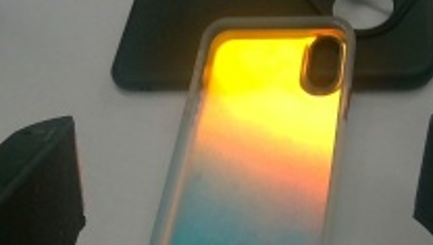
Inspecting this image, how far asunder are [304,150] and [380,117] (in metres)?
0.04

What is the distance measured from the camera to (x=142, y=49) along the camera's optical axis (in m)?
0.25

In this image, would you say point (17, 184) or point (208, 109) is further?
point (208, 109)

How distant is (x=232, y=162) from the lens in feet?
0.69

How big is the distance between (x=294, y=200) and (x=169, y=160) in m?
0.06

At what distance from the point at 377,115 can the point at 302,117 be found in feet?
0.11

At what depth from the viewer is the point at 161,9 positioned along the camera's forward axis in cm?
26.5

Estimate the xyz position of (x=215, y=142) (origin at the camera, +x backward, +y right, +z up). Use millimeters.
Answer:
(-220, 0, -10)

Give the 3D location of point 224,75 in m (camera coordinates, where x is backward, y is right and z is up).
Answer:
(-0.237, 0.004, 0.024)

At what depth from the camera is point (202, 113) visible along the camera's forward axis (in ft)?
0.75

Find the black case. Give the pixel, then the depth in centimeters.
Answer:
(217, 2), 25.6 centimeters

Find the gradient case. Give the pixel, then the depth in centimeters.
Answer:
[257, 184], 20.3 centimeters

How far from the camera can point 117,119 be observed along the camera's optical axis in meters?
0.24

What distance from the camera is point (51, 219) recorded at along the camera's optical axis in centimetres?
8.4

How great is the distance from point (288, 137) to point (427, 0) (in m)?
0.10

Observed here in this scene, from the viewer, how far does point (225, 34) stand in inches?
9.47

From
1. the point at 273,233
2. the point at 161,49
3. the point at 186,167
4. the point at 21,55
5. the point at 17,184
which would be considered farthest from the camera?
the point at 21,55

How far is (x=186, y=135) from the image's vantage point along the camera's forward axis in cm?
22.6

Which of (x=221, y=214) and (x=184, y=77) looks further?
(x=184, y=77)
